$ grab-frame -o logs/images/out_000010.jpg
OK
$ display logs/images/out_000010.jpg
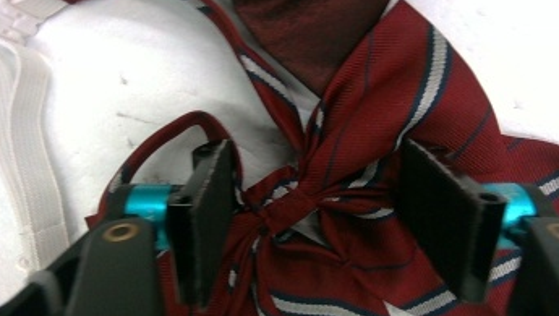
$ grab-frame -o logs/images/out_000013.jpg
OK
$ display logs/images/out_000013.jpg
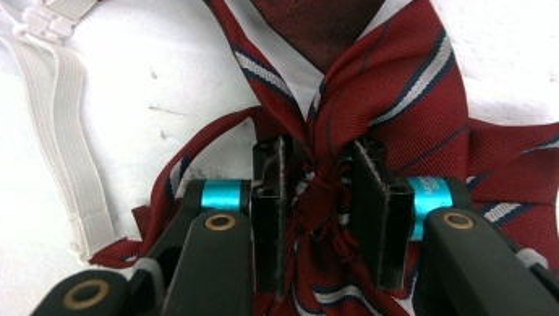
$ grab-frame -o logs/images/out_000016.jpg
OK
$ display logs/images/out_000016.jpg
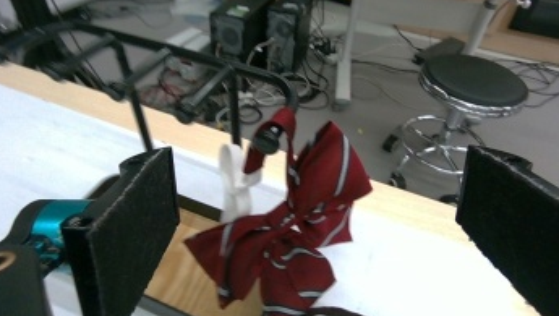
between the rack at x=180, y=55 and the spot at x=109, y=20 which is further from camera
the spot at x=109, y=20

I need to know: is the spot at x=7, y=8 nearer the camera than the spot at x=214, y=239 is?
no

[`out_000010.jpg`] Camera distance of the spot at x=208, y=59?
113 mm

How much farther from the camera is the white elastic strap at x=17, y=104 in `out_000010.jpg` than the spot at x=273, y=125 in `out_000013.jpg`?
21 mm

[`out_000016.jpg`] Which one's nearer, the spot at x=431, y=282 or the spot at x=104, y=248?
the spot at x=104, y=248

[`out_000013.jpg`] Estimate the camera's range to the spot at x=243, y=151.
103 mm

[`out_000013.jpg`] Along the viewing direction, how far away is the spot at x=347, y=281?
90 mm

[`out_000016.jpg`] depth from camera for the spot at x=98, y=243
63 mm

